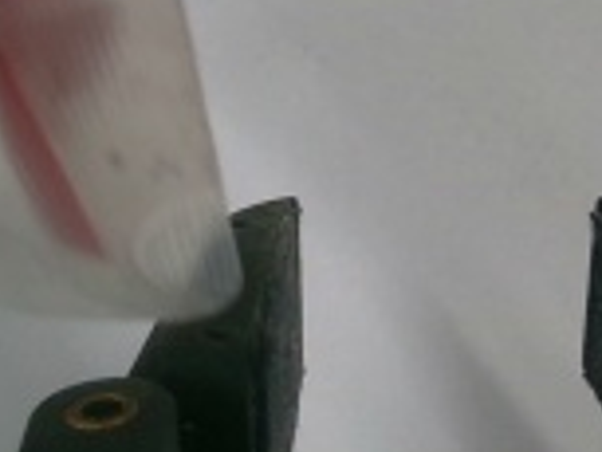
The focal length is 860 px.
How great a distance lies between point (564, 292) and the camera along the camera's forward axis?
14.4cm

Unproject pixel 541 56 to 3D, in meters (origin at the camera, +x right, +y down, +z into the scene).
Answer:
(0.051, -0.036, 0.178)

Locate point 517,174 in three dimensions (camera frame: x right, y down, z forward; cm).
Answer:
(4.2, -1.0, 16.2)

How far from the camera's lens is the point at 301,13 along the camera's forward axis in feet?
0.665

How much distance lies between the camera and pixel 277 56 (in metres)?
0.196

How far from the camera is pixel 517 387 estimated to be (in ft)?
0.450

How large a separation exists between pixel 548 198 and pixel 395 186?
3.0cm

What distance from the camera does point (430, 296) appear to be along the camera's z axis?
0.495 feet

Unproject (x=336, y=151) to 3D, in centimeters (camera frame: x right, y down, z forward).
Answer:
(0.8, -1.5, 17.6)

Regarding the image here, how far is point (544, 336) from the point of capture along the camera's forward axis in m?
0.141

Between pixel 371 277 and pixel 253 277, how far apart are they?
7.2 centimetres

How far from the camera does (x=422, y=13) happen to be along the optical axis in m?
0.193

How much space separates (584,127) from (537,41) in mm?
27

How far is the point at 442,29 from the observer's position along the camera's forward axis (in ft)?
0.620

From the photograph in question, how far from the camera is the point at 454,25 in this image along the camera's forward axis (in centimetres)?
18.9

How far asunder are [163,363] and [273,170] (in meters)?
0.105
